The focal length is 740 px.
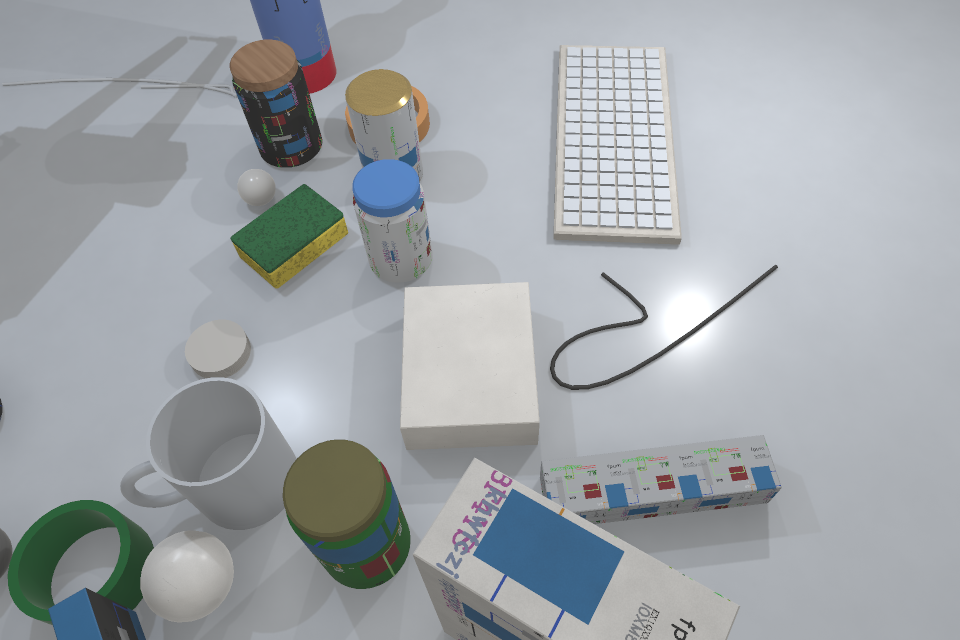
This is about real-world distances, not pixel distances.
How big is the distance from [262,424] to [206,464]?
130 mm

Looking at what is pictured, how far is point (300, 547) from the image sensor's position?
24.08 inches

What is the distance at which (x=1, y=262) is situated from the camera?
784 millimetres

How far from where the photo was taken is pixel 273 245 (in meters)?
0.741

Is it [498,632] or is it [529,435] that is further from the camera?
[529,435]

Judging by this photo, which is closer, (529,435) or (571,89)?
(529,435)

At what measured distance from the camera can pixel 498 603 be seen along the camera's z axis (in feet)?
1.214

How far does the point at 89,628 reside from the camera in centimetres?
50.2

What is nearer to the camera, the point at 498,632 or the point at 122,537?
the point at 498,632

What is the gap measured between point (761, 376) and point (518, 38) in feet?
1.765

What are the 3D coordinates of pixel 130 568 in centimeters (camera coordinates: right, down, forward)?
(-26.8, 19.0, 56.8)

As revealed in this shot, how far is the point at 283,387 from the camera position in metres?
0.693

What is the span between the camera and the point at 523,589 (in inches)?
14.70

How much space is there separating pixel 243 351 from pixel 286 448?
0.129m

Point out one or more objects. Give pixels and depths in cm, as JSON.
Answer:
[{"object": "box", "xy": [663, 480], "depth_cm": 59.2}]

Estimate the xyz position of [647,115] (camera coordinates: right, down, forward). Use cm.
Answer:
(19.2, -23.5, 85.0)

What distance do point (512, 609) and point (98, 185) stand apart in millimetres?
715

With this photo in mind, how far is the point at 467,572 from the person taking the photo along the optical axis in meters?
0.379
